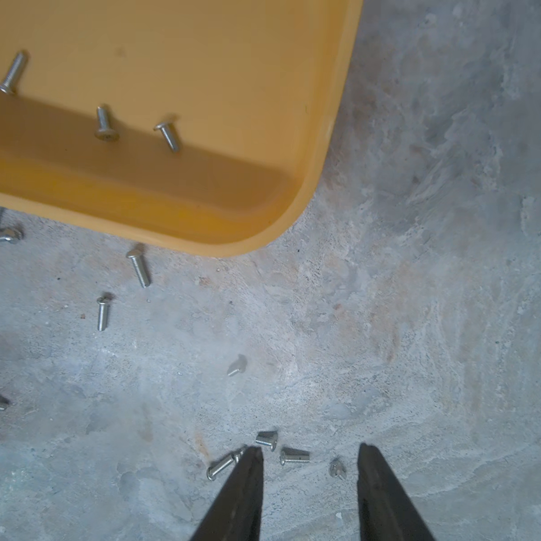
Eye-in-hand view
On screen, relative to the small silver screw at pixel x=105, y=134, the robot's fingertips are lower.
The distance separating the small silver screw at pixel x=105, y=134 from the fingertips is 7.9 inches.
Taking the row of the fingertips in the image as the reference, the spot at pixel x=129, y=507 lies below it.
